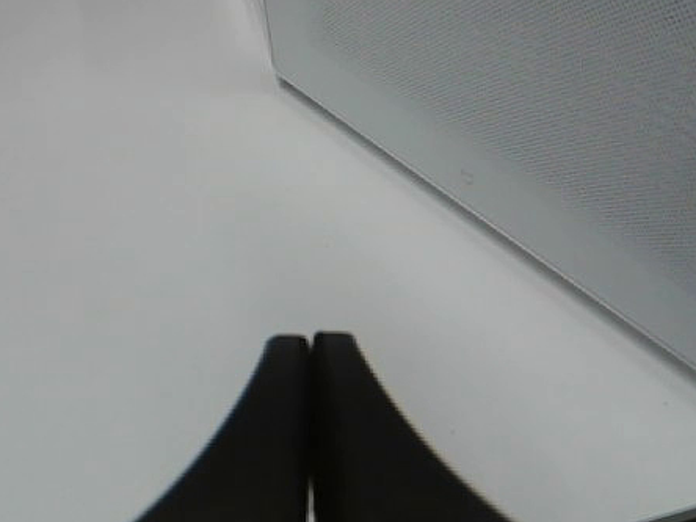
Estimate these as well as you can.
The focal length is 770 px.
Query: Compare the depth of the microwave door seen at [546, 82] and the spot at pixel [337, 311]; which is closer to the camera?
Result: The closer one is the microwave door seen at [546, 82].
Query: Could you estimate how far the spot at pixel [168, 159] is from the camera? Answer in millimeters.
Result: About 505mm from the camera.
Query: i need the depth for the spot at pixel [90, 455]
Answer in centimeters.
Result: It's roughly 38.4cm from the lens.
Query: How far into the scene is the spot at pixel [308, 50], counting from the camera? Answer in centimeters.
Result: About 48.6cm.
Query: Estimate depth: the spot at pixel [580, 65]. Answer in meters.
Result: Roughly 0.320m from the viewpoint.
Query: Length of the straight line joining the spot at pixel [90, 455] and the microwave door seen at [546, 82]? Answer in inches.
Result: Approximately 10.9in.
